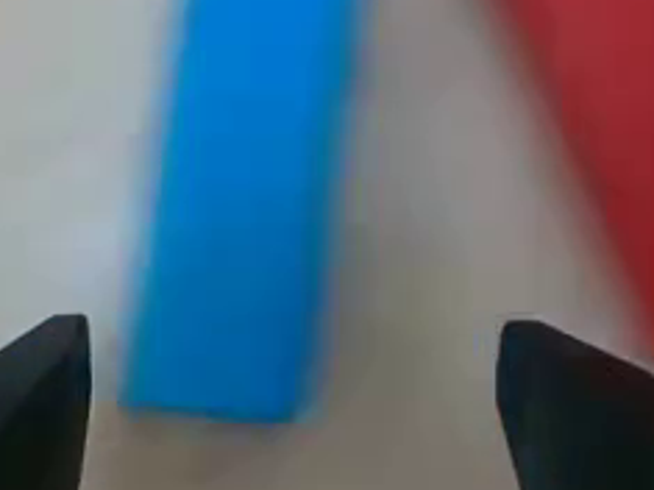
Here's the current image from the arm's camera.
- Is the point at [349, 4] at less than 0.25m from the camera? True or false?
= True
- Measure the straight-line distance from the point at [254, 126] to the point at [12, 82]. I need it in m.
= 0.043
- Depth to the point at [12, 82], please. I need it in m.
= 0.139
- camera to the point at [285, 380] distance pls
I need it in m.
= 0.123
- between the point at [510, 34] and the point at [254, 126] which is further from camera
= point at [510, 34]
